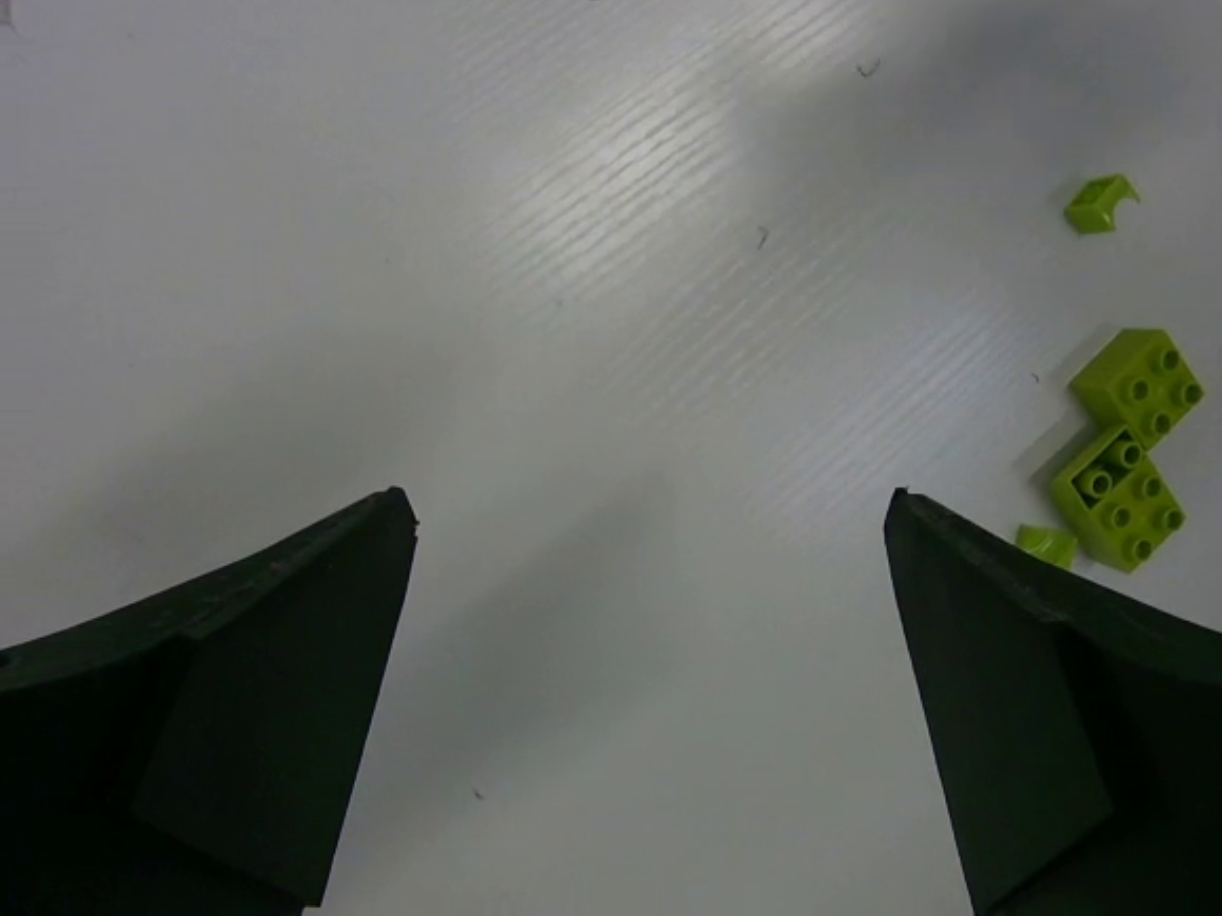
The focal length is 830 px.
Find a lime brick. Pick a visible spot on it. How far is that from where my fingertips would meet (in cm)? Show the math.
Where the fingertips would meet: at (645, 513), depth ≈ 14.9 cm
Lime brick: at (1136, 383), depth ≈ 29.0 cm
Ahead = object depth - fingertip depth = 29.0 - 14.9 = 14.1 cm
Right of the fingertips ≈ 16.7 cm
Down from the fingertips ≈ -2.8 cm
Straight-line distance = √(ahead² + right² + down²) = √(14.1² + 16.7² + (-2.8)²) = 22.0 cm
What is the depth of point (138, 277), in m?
0.227
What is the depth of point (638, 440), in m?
0.266
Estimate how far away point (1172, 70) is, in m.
0.299
